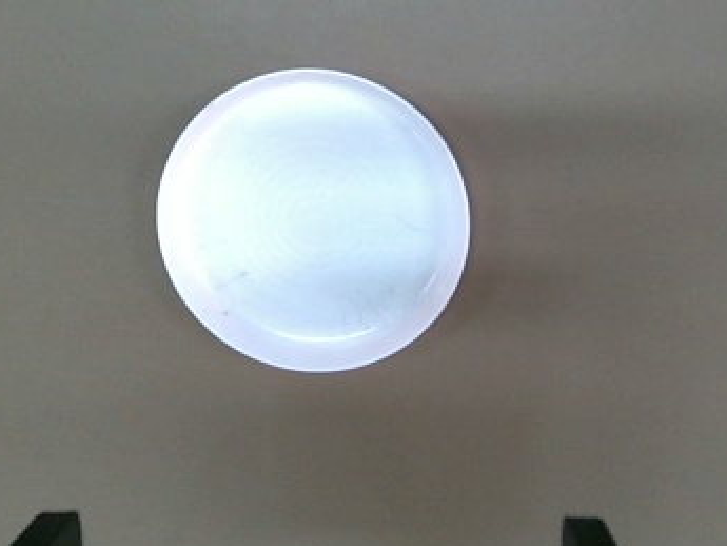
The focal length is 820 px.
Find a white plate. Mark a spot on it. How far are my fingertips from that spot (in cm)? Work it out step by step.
Where the fingertips would meet: at (330, 536), depth ≈ 16.4 cm
White plate: at (310, 213), depth ≈ 49.5 cm
Forward = object depth - fingertip depth = 49.5 - 16.4 = 33.1 cm
Right of the fingertips ≈ -3.4 cm
Down from the fingertips ≈ -7.5 cm
Distance = √(forward² + right² + down²) = √(33.1² + (-3.4)² + (-7.5)²) = 34.1 cm
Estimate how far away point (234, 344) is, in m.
0.51
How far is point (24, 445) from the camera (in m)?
0.55
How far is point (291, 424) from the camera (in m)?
0.54
